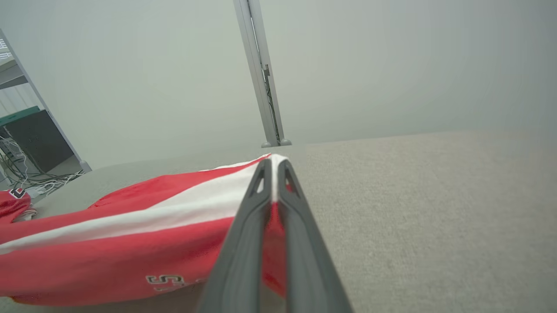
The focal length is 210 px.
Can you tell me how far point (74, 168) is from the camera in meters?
1.581

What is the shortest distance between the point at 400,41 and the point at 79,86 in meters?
1.141

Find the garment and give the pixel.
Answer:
(131, 235)

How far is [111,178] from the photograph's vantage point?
487 millimetres

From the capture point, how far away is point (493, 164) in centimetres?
27.7

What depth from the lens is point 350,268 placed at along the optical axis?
190 mm

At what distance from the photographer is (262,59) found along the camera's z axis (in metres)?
0.653

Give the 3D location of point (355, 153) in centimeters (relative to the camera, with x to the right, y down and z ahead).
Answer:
(13.6, -0.1, 36.7)

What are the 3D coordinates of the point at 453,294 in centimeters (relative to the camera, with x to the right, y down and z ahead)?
(13.7, 11.0, 15.7)

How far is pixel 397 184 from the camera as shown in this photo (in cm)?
27.5

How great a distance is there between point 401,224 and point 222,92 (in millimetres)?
649

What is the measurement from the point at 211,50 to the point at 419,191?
0.663 m

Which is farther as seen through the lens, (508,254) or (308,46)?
(308,46)

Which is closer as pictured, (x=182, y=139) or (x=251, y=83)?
(x=251, y=83)

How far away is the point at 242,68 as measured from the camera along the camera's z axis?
666 mm

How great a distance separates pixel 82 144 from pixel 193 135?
23.95 inches

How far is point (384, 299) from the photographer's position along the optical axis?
16.5 centimetres
